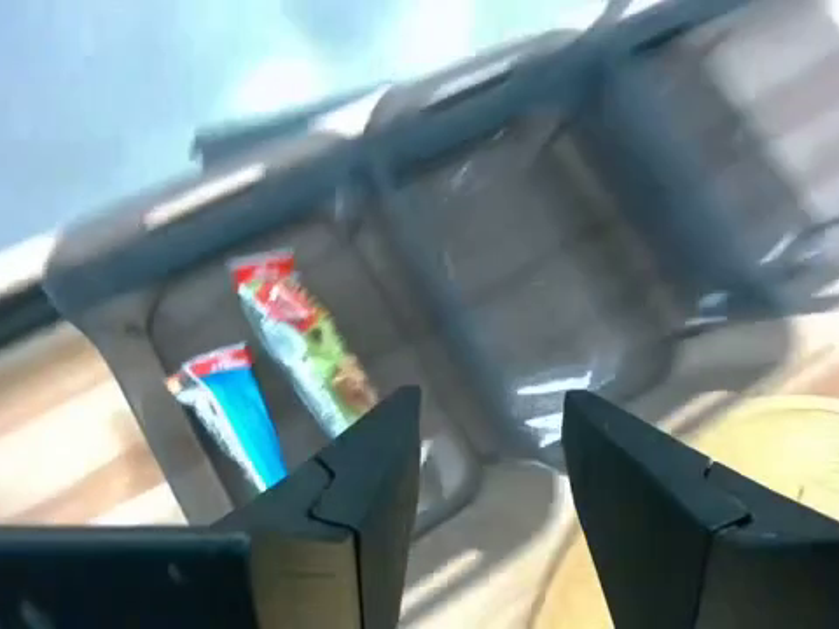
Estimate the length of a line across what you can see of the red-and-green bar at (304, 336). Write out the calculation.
Real span ≈ 3.4 cm
Endpoints: (271, 357), (332, 320)
Apparent span = √((332 − 271)² + (357 − 320)²) = 71 px
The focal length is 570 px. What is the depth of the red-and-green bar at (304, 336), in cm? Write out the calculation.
Depth = focal length × real span ÷ apparent span = 570 × 3.4 ÷ 71 = 27.3 cm
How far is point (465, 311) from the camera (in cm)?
32.0
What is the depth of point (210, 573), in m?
0.035
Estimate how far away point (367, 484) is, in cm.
6.9
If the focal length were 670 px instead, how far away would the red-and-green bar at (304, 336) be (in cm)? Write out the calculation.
Depth = focal length × real span ÷ apparent span = 670 × 3.4 ÷ 71 = 32.1 cm
